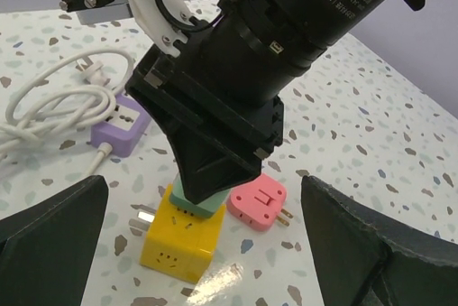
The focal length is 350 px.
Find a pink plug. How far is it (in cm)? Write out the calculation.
Location: (255, 203)
Opposite edges: (229, 211), (286, 196)
Size in the image = sqrt((286 - 229)^2 + (211 - 196)^2) = 59 px
Physical size: about 7.0 cm
Distance = focal length * physical size / size in the image = 350 * 7.0 / 59 = 41.5 cm
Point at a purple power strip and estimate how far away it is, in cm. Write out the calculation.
Location: (124, 126)
Opposite edges: (107, 119), (139, 138)
Size in the image = sqrt((139 - 107)^2 + (138 - 119)^2) = 37 px
Physical size: about 4.2 cm
Distance = focal length * physical size / size in the image = 350 * 4.2 / 37 = 39.7 cm
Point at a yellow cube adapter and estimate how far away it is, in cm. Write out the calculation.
Location: (181, 240)
Opposite edges: (152, 223), (214, 247)
Size in the image = sqrt((214 - 152)^2 + (247 - 223)^2) = 66 px
Physical size: about 5.6 cm
Distance = focal length * physical size / size in the image = 350 * 5.6 / 66 = 29.7 cm
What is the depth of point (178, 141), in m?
0.232
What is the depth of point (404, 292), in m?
0.067
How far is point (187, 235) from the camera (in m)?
0.294
